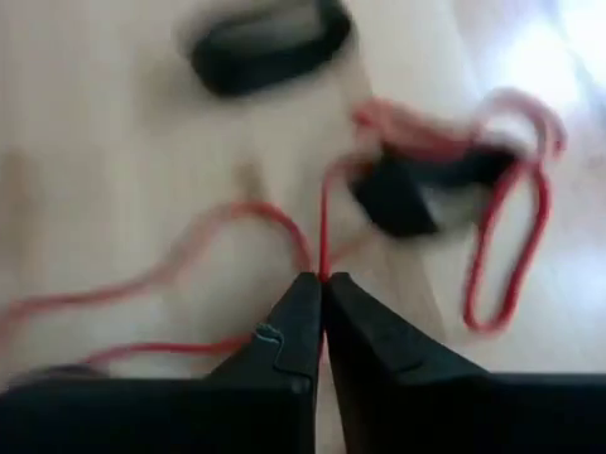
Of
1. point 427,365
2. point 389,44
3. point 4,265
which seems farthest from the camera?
point 389,44

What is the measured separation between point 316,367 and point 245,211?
7.3cm

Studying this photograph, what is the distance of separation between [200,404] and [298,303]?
0.052 meters

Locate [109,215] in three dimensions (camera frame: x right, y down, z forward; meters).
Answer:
(-0.057, -0.004, 0.119)

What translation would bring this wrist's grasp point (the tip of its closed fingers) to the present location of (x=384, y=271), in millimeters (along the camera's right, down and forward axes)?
(19, -3, 21)

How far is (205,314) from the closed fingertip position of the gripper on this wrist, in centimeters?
3.6

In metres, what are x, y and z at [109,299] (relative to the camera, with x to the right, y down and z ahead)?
(-0.054, 0.020, 0.112)

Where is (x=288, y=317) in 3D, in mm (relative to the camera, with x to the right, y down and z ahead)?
(-3, 17, 78)

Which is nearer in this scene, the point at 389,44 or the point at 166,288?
the point at 166,288

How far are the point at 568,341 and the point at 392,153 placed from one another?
8.5cm

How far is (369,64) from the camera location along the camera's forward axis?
156mm

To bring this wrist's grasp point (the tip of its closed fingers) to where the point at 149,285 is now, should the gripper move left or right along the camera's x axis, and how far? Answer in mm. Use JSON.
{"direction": "left", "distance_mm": 51}

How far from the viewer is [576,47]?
0.596 ft

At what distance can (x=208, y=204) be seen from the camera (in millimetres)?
126

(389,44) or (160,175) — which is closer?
(160,175)

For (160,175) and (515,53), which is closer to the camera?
(160,175)

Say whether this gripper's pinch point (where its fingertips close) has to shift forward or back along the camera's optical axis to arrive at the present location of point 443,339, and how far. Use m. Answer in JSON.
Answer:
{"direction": "forward", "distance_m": 0.019}

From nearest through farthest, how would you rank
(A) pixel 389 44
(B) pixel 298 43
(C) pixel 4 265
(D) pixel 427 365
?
1. (D) pixel 427 365
2. (C) pixel 4 265
3. (B) pixel 298 43
4. (A) pixel 389 44

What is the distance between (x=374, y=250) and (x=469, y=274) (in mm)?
33

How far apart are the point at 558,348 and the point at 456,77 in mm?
105

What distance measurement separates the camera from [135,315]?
0.368ft

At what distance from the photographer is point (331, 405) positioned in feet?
0.379

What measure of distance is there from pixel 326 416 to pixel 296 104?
101mm

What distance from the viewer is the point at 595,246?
0.151 m

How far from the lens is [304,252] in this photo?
128mm

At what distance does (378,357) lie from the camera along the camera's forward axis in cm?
6.5

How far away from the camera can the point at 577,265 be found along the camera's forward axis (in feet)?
0.481
